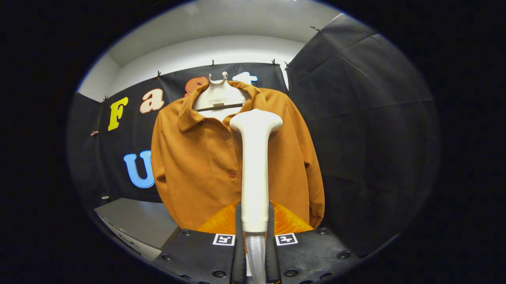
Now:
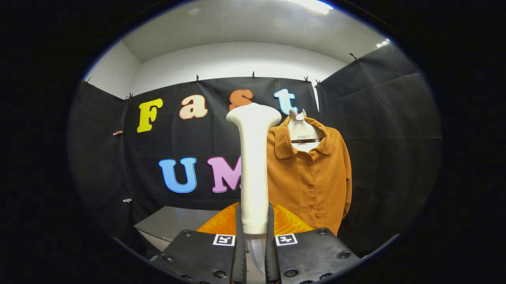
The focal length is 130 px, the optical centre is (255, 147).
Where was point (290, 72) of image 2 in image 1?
[256, 58]
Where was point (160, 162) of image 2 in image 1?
[124, 157]
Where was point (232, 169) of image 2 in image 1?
hidden
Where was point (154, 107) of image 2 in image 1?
[121, 105]
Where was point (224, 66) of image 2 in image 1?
[186, 58]
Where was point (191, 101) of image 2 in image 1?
[150, 96]
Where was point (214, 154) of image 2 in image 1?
hidden
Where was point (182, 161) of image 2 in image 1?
[141, 154]
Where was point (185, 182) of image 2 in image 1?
[145, 176]
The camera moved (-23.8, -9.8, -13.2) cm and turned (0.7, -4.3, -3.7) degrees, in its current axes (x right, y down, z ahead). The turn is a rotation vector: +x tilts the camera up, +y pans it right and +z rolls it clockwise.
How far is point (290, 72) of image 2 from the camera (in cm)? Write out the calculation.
Same point in image 1: (256, 58)
Lens distortion: too large to triangulate
Depth by eye: about 112.0 cm
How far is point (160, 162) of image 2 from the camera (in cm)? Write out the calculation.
Same point in image 1: (124, 157)
Lens distortion: too large to triangulate
Depth by eye: about 82.9 cm
